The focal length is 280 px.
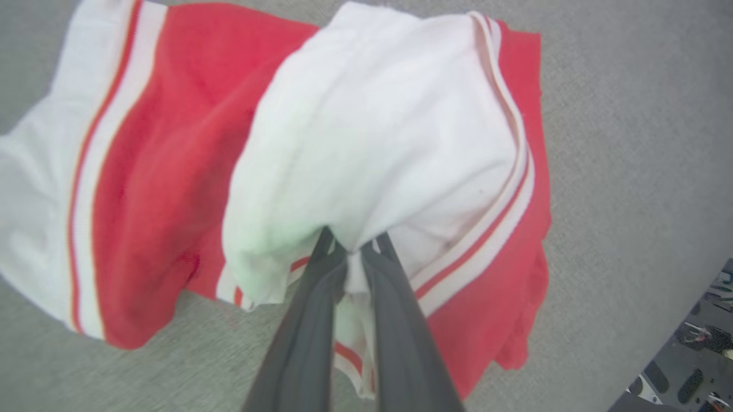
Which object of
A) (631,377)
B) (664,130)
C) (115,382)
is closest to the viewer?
(115,382)

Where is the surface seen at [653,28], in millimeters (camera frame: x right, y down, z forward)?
(215, -126, 192)

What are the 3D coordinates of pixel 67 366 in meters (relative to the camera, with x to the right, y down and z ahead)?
(-0.140, 0.080, 0.122)

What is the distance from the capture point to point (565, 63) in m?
0.175

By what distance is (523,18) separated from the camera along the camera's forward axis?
17.7 cm

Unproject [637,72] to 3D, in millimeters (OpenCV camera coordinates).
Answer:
(190, -87, 183)

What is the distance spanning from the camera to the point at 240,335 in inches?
5.18

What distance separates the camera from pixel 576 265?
160mm

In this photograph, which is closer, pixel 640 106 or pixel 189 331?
pixel 189 331

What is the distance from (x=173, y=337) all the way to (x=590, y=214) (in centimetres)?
23.6

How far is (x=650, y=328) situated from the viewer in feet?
0.544

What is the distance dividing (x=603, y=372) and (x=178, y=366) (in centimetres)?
23.2

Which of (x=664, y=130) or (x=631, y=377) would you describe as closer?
(x=631, y=377)

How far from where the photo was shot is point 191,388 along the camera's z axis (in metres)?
0.126

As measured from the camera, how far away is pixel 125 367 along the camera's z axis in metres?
0.125

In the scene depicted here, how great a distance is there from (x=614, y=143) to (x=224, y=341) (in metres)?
0.252

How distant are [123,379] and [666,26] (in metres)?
0.410

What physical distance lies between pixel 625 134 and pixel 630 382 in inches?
6.14

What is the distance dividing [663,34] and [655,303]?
7.73 inches

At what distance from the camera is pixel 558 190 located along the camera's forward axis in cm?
16.3

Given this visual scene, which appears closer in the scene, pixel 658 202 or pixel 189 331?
pixel 189 331

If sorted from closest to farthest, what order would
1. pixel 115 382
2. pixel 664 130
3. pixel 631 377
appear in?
1. pixel 115 382
2. pixel 631 377
3. pixel 664 130

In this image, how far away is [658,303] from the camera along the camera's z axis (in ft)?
0.552
